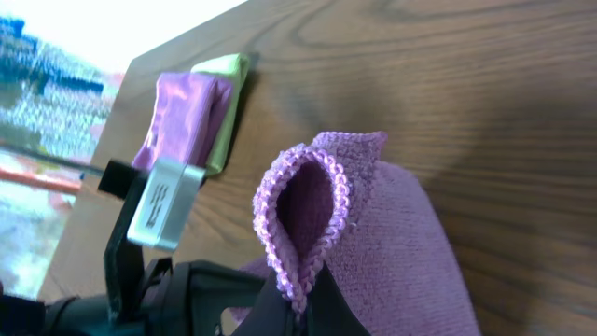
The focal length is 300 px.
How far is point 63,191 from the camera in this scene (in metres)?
0.880

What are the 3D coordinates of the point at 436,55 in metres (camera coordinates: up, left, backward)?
(0.085, -0.108, -0.231)

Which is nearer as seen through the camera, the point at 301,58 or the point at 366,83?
the point at 366,83

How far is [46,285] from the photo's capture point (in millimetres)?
634

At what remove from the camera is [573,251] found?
0.149 meters

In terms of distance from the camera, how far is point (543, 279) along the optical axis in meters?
0.153

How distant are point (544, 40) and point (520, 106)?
4.6 centimetres

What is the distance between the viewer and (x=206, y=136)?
350 mm

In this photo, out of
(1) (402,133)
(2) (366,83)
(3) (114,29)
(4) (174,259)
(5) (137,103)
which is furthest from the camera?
(3) (114,29)

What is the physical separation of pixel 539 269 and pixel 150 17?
2.350 ft

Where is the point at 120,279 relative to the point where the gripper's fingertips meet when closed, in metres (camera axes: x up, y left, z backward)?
(-0.019, 0.084, -0.049)

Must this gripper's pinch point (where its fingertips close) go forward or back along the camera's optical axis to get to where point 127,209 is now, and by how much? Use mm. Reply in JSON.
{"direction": "forward", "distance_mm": 48}

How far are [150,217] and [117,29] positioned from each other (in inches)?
29.47

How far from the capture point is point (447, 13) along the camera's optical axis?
0.235 meters

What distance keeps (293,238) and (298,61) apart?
0.286 meters

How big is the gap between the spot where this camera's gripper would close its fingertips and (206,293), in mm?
76

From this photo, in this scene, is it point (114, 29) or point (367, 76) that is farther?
point (114, 29)

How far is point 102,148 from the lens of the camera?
27.14 inches

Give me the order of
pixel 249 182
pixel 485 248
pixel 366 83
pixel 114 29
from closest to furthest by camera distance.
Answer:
pixel 485 248, pixel 366 83, pixel 249 182, pixel 114 29

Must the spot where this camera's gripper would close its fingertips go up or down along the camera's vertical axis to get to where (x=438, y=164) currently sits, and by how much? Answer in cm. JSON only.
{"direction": "up", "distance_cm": 3.6}

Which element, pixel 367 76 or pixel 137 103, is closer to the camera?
pixel 367 76

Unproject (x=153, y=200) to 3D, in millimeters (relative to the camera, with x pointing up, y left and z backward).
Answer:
(-16, 67, -143)

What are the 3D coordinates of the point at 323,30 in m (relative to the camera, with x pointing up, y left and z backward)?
(0.147, -0.030, -0.325)

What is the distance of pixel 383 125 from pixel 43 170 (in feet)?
3.254

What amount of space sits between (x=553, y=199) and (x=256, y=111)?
0.280m

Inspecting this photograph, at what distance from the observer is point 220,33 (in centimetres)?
48.3

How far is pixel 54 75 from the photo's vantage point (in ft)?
2.743
